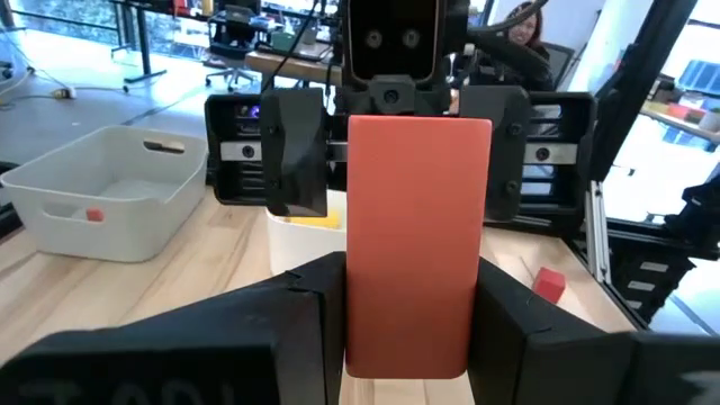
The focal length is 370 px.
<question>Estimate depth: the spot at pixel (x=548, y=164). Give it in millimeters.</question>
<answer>172 millimeters, roughly.</answer>
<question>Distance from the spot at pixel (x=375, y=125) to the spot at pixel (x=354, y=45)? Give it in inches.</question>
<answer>That's roughly 4.6 inches.</answer>
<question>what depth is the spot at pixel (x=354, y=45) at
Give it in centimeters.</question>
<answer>Close to 18.2 centimeters.</answer>
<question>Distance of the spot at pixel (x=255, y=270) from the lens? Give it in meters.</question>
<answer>Close to 0.419 meters.</answer>
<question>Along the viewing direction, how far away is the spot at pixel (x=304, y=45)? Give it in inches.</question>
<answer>Estimated at 79.6 inches.</answer>
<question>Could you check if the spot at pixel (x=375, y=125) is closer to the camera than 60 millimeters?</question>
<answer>Nope.</answer>
